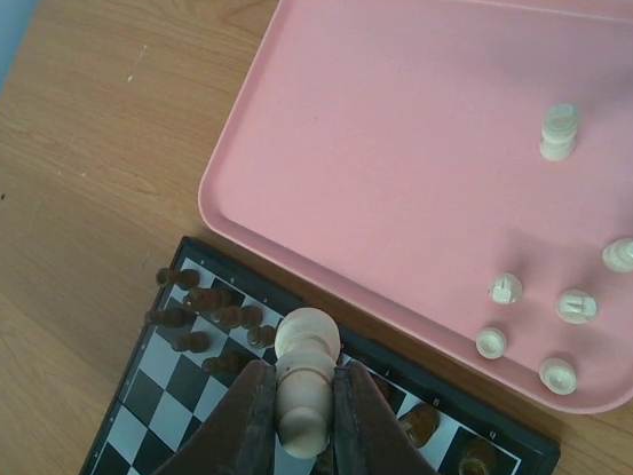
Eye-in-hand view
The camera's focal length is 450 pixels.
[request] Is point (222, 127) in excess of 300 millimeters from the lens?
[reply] yes
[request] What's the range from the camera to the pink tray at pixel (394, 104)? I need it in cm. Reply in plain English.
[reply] The pink tray at pixel (394, 104) lies at roughly 30.6 centimeters from the camera.
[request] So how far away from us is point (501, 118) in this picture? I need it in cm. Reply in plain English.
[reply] From the viewpoint of this photo, point (501, 118) is 27.5 centimeters away.
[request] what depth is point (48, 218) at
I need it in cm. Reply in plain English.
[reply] Point (48, 218) sits 45.1 centimeters from the camera.
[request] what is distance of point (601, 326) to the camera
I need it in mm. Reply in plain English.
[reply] From where the picture was taken, point (601, 326) is about 238 millimeters away.
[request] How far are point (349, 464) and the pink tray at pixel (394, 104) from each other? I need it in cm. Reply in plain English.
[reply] Straight-line distance, point (349, 464) to the pink tray at pixel (394, 104): 27.8 centimeters.
